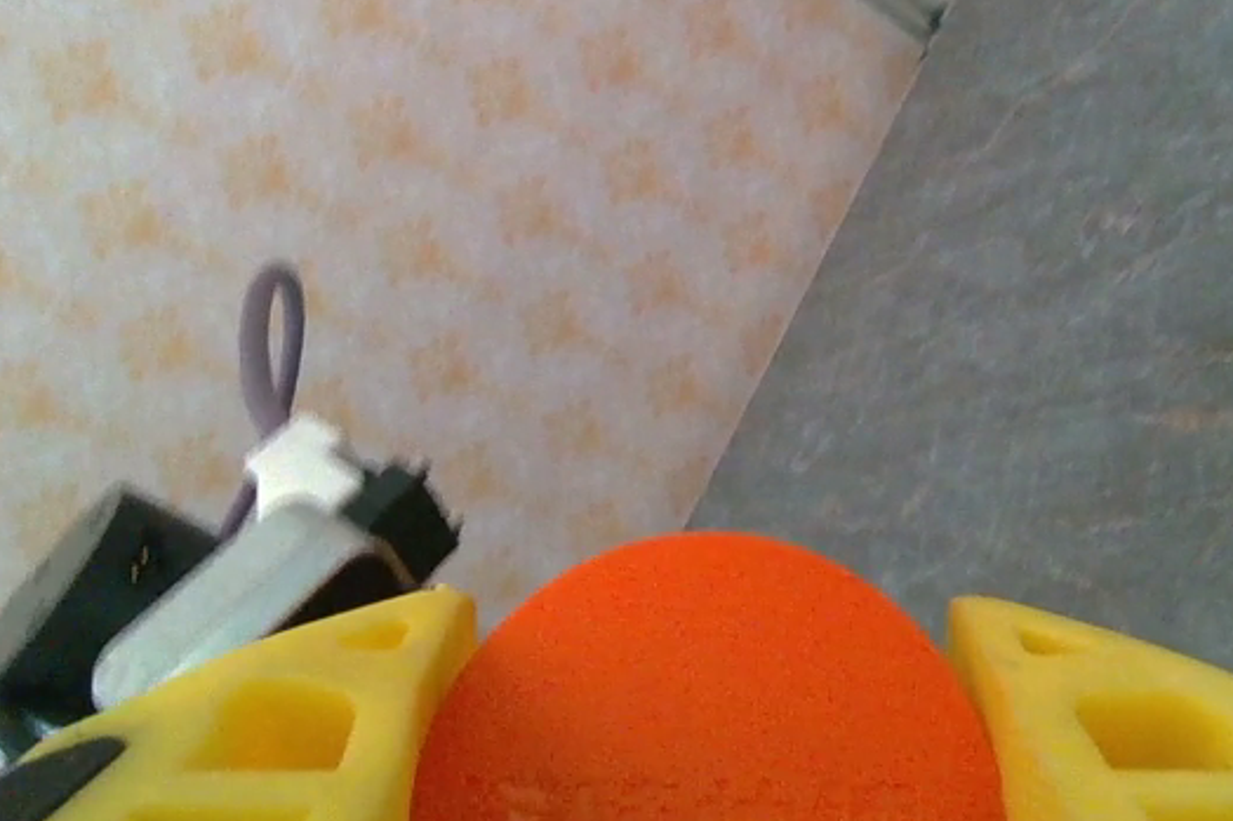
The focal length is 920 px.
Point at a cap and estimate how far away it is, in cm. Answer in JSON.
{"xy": [707, 702], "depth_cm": 7.7}
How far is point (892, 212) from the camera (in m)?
0.698
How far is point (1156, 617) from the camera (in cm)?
36.9
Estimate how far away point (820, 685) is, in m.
0.078
